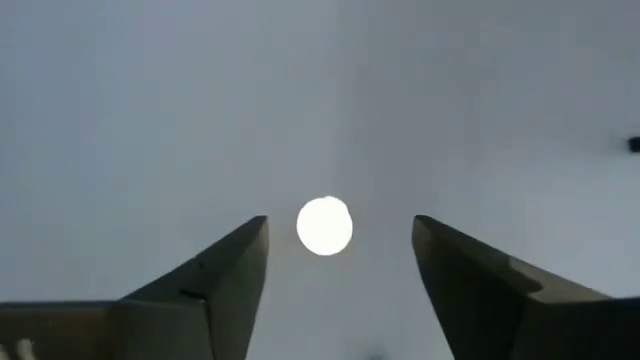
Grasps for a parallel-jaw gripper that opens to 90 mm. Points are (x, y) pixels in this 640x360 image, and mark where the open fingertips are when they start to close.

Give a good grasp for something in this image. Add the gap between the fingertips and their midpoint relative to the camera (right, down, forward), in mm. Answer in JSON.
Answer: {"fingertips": [[283, 227], [366, 226]], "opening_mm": 47, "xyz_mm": [4, 28, 184]}

